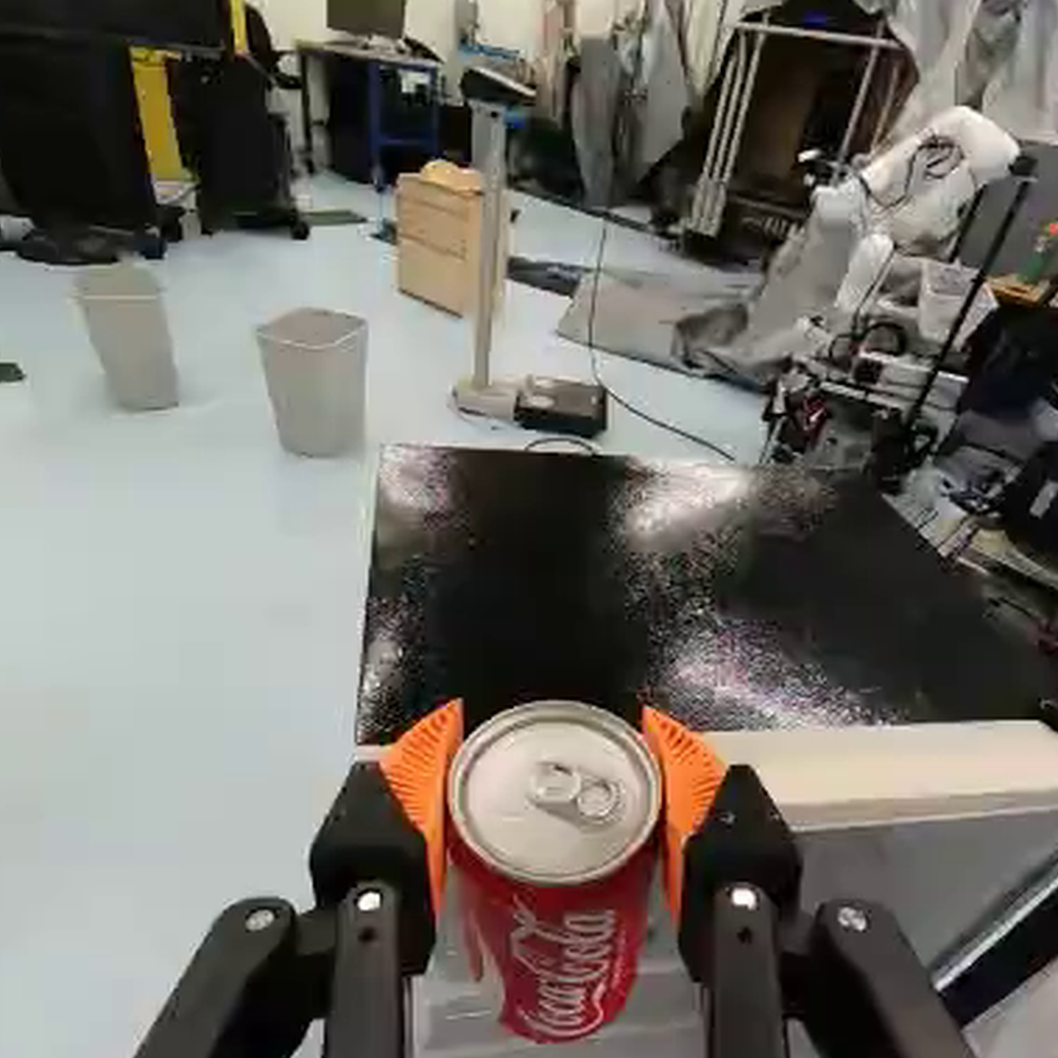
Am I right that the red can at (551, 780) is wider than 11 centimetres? nope
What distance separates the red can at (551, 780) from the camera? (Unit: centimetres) 17.5 centimetres
